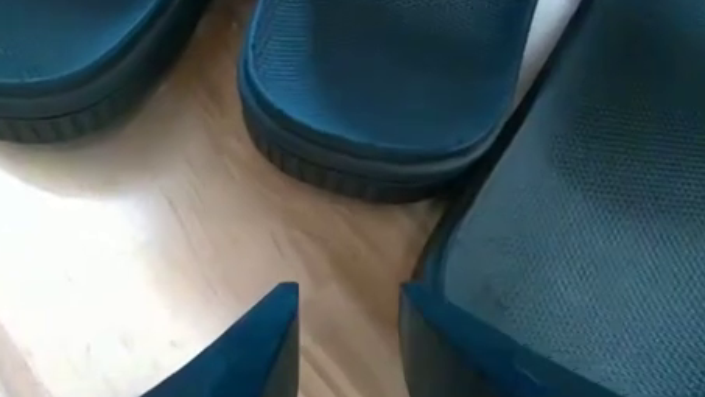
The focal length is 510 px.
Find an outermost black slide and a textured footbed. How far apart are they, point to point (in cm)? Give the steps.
Outermost black slide: pixel (27, 28), depth ≈ 13.6 cm
Textured footbed: pixel (380, 61), depth ≈ 13.8 cm
Offset in the image plane ≈ 9.6 cm
Depth offset = 13.8 - 13.6 = 0.2 cm
Straight-line distance = √(offset in the image plane² + depth offset²) = √(9.6² + 0.2²) = 9.6 cm
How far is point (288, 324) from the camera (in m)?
0.083
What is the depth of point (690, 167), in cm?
13.2
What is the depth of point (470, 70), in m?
0.138
